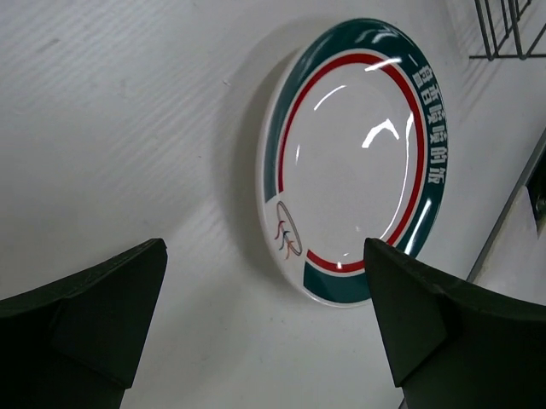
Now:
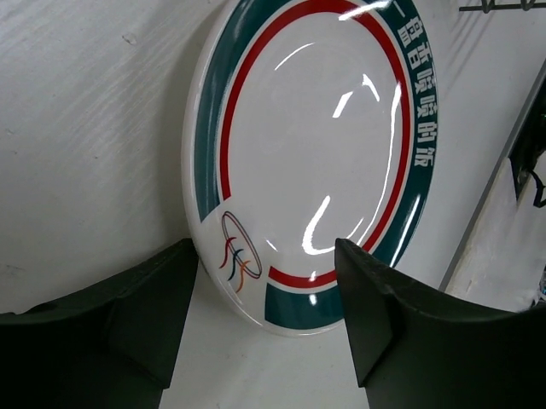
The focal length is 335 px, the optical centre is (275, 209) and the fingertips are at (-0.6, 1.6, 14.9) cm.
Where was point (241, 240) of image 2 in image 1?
[289, 224]
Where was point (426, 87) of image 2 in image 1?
[436, 119]
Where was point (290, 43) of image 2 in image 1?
[329, 86]
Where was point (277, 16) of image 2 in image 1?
[322, 66]
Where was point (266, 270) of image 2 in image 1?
[305, 251]
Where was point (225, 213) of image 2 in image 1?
[279, 202]
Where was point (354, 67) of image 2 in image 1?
[378, 103]
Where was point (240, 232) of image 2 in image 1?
[288, 218]
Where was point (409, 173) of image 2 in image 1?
[423, 189]
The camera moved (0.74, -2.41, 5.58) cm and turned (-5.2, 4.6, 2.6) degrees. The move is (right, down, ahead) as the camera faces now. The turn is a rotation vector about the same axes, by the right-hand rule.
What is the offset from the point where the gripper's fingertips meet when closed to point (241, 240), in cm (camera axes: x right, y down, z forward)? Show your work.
Match in image 1: (289, 224)
Lens distortion: small
With the camera's turn undone = (289, 224) rotated by (5.2, -4.6, -2.6) degrees = (262, 194)
Disparity in y = 194 - 240 = -46 px
Pixels from centre = 194 - 209 = -15 px
Depth = (focal length · move down - pixels from centre · move ahead) / disparity = (335 · (-2.41) - (-15) · 5.58) / (-46) = (-807.35 - (-83.7)) / (-46) = -723.65 / (-46) = 15.7 cm
Right of the camera = (x - centre x) · depth / focal length = (241 - 275) · 15.7 / 335 = -1.6 cm
Down from the camera = (y - centre y) · depth / focal length = (240 - 209) · 15.7 / 335 = 1.5 cm
From the fingertips = (right, down, depth) - fingertips = (-1.6, 1.5, 15.7) - (-0.6, 1.6, 14.9) = (-1.0, -0.1, 0.8) cm
If I closed now, would that point be between the fingertips? maybe
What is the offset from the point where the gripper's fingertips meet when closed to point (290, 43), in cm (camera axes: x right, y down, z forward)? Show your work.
Match in image 1: (329, 86)
Lens distortion: small
With the camera's turn undone = (329, 86) rotated by (5.2, -4.6, -2.6) degrees = (297, 50)
Disparity in x = 297 - 290 = 7 px, too small to triangulate
Depth ≈ 15.6 cm
Right of the camera = (x - centre x) · depth / focal length = (290 - 275) · 15.6 / 335 = 0.7 cm
Down from the camera = (y - centre y) · depth / focal length = (43 - 209) · 15.6 / 335 = -7.7 cm
From the fingertips = (right, down, depth) - fingertips = (0.7, -7.7, 15.6) - (-0.6, 1.6, 14.9) = (1.3, -9.3, 0.7) cm
If I closed now, would that point be between the fingertips? no
